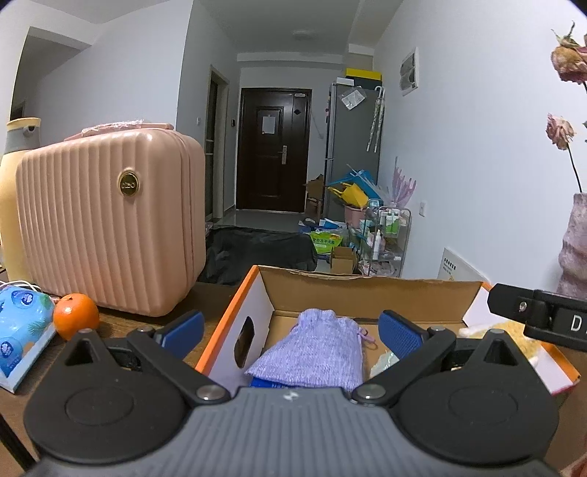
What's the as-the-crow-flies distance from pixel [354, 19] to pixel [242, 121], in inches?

roughly 101.6 in

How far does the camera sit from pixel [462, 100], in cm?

roughly 103.9 cm

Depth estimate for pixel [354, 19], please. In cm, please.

roughly 222.4 cm

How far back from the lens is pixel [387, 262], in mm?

roughly 1931 mm

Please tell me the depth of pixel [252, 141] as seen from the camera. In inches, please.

roughly 172.2 in

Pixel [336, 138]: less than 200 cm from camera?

no

